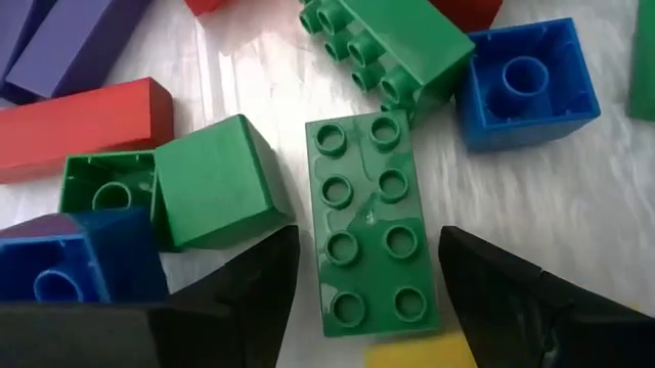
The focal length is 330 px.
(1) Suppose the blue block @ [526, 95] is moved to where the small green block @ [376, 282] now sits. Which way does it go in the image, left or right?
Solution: Left.
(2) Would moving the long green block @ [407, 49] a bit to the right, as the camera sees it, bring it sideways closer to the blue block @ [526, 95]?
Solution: Yes.
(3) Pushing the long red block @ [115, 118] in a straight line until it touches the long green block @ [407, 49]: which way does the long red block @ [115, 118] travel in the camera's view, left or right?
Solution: Right.
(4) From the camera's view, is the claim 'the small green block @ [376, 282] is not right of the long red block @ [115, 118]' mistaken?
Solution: Yes.
